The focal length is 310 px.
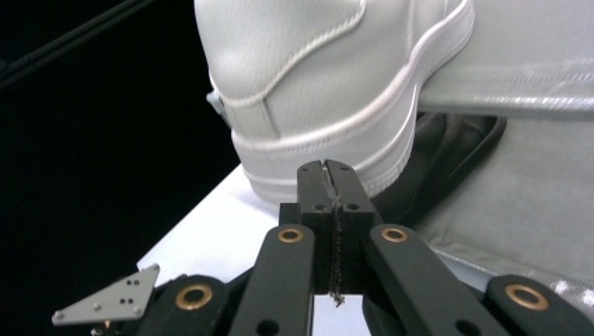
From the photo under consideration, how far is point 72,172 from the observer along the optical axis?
38.12 inches

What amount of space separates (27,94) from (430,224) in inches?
43.12

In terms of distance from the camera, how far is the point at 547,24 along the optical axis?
192mm

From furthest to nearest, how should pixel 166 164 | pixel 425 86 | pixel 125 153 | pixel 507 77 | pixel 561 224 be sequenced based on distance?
pixel 166 164
pixel 125 153
pixel 561 224
pixel 425 86
pixel 507 77

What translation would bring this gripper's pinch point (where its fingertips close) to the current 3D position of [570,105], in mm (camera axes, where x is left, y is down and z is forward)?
(-112, -34, 21)

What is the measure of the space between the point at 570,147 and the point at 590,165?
3.0cm

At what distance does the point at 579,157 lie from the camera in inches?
12.13

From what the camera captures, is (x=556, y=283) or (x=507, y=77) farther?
(x=556, y=283)

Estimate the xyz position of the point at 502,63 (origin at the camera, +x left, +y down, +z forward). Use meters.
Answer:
(-0.124, -0.063, 0.183)

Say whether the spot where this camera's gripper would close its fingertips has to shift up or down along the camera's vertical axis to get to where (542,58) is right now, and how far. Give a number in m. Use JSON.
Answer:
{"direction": "up", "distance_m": 0.068}

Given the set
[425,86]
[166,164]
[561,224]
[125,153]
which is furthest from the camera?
[166,164]

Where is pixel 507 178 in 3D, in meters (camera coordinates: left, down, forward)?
(-0.230, 0.012, 0.329)

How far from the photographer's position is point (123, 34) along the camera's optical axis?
98.0cm

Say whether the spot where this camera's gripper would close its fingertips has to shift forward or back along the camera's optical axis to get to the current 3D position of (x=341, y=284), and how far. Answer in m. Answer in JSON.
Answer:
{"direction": "back", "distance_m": 0.032}

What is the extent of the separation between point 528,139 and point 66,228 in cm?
121.9

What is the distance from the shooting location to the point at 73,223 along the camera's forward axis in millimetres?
992

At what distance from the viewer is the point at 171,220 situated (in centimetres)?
118.6

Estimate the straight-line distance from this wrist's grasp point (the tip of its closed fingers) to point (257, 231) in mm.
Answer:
363

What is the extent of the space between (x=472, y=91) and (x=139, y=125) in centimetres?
110.7

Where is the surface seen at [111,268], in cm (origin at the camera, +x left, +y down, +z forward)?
(66.1, 36.0, 108.0)

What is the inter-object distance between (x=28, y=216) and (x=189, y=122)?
22.56 inches

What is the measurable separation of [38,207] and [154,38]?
654 millimetres

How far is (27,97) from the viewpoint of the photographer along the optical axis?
0.867 metres

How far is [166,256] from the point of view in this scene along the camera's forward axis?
51.8 centimetres

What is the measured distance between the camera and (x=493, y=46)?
20.1cm

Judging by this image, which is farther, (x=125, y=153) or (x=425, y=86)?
(x=125, y=153)

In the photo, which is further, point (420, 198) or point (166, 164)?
point (166, 164)
